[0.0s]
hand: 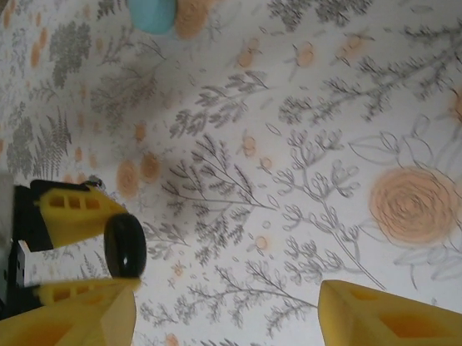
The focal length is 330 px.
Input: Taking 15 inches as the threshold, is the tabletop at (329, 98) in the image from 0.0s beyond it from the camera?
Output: No.
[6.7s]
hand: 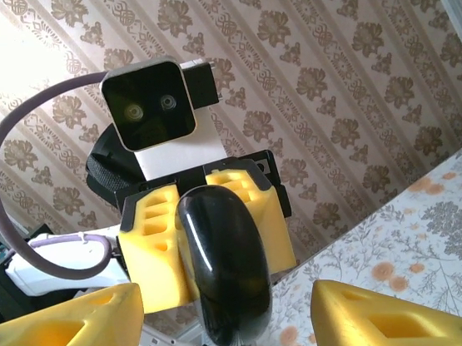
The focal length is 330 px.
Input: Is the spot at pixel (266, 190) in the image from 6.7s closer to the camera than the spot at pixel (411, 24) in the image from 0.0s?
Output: Yes.
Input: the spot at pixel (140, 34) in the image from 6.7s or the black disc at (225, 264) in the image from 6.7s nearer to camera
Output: black disc at (225, 264) in the image from 6.7s
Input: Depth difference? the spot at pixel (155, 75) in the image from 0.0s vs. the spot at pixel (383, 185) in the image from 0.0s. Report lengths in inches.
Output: 5.0
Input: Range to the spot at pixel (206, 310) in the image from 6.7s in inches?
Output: 3.6
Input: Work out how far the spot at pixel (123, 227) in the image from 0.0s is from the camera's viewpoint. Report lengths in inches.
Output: 8.6
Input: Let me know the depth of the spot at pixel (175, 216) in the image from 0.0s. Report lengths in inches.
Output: 11.2
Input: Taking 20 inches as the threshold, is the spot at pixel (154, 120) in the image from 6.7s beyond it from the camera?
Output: No.
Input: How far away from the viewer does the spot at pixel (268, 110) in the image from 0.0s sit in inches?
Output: 8.6
